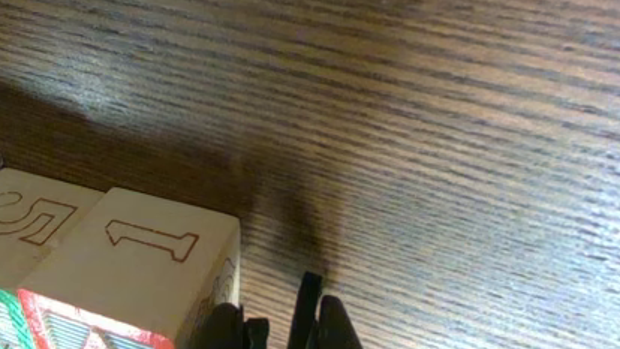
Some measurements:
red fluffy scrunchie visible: False
